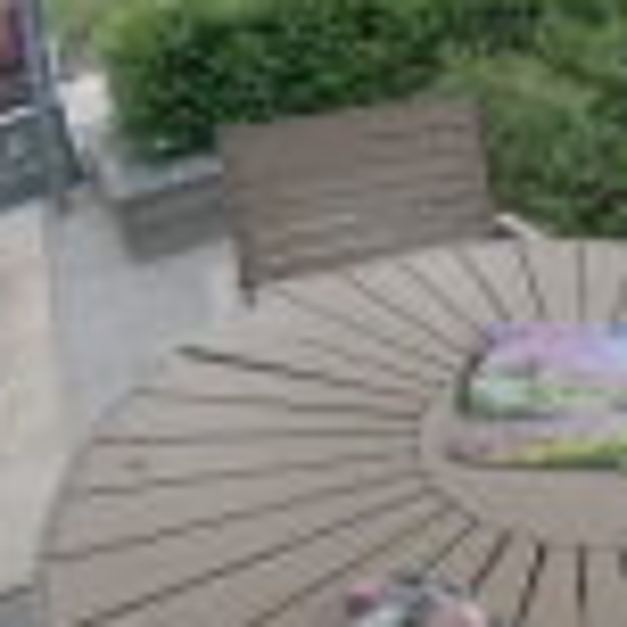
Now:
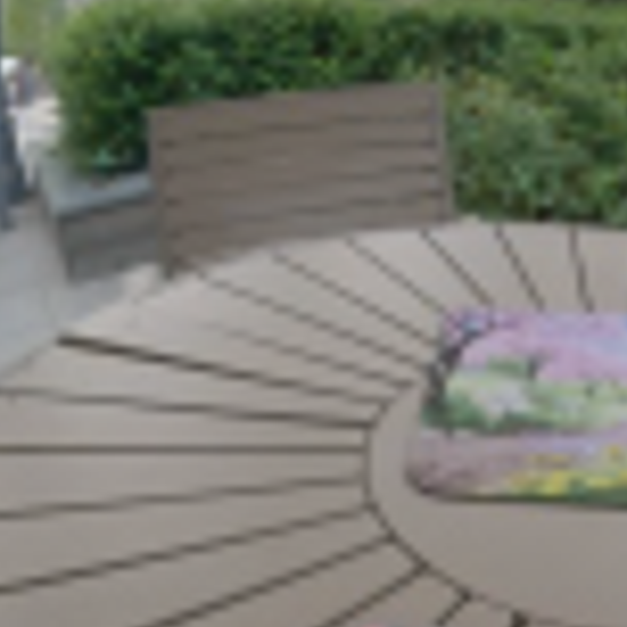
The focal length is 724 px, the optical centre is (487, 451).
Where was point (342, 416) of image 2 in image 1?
[399, 410]
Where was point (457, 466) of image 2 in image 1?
[474, 442]
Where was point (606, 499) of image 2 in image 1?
[568, 464]
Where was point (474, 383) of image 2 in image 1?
[490, 383]
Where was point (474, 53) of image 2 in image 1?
[514, 31]
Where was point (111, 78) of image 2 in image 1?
[162, 69]
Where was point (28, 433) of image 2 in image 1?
[174, 425]
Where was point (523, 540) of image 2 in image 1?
[512, 491]
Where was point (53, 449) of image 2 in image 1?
[196, 437]
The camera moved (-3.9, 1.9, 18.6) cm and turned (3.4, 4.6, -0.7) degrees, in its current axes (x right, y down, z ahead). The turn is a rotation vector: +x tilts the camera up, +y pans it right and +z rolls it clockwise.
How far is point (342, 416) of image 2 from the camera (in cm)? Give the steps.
Match in image 1: (399, 410)
Lens distortion: small
Without the rotation = (399, 410) rotated by (-3.4, -4.6, 0.7) degrees = (340, 451)
Parallax in y = 451 - 416 = 35 px
Pixels from centre = 451 - 451 = 0 px
Depth = (focal length * move down - pixels from centre * move ahead) / parallax = (724 * 1.9 - 0 * 18.6) / 35 = (1375.6 - 0) / 35 = 1375.6 / 35 = 39.3 cm
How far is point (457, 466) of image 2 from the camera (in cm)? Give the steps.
Match in image 1: (474, 442)
Lens distortion: small
Without the rotation = (474, 442) rotated by (-3.4, -4.6, 0.7) degrees = (415, 485)
Parallax in x = 415 - 457 = -42 px
Pixels from centre = 415 - 487 = -72 px
Depth = (focal length * move right - pixels from centre * move ahead) / parallax = (724 * (-3.9) - (-72) * 18.6) / (-42) = (-2823.6 - (-1339.2)) / (-42) = -1484.4 / (-42) = 35.3 cm
